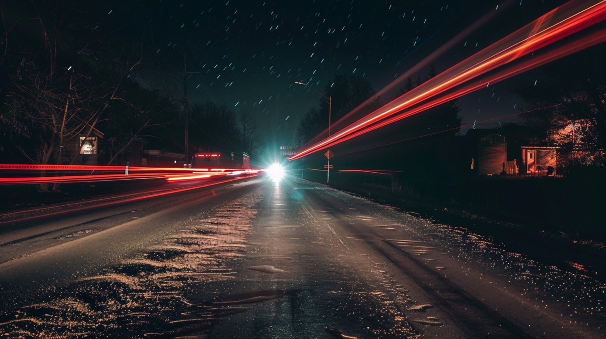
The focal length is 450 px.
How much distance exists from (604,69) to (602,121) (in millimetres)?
2355

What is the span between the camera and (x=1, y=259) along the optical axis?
731 centimetres

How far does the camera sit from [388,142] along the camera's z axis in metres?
50.0

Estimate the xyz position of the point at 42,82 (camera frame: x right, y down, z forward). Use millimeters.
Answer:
(-13514, -4550, 23484)

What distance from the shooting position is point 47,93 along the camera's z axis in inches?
916

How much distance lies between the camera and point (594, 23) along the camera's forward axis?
41.3 feet

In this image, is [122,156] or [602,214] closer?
[602,214]

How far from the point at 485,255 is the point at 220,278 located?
4.88m

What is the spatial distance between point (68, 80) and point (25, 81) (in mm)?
2095

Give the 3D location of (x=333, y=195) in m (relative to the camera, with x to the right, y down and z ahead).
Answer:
(1.65, 1.43, 24.45)

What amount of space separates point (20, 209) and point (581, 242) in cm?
1666

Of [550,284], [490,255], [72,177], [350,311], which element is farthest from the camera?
[72,177]

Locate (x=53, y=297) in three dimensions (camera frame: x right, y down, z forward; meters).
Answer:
(-2.92, 1.50, 5.29)

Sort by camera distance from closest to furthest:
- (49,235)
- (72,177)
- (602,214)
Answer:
1. (49,235)
2. (602,214)
3. (72,177)

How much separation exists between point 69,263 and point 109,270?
914 mm

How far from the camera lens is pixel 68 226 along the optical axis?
11.3 m

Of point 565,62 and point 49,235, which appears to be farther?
point 565,62

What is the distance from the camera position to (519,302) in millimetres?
5332

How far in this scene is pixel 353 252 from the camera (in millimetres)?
8234

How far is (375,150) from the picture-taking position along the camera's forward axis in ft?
174

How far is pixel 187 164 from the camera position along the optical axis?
42.6 metres

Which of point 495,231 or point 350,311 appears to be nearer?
point 350,311

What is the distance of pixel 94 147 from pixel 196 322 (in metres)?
44.2
